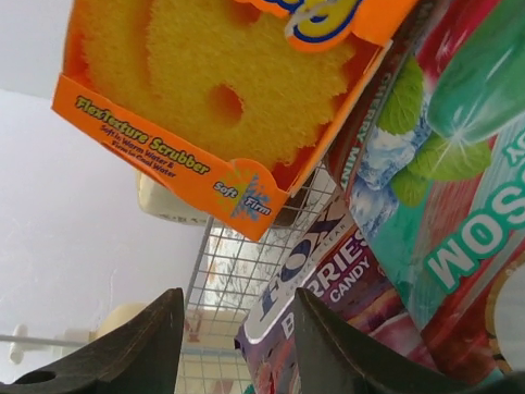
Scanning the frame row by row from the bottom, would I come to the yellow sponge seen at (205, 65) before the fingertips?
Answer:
no
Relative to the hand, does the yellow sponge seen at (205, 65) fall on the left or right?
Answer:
left
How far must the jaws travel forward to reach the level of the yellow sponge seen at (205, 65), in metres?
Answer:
0.061m
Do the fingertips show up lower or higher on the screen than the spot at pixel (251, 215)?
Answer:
lower
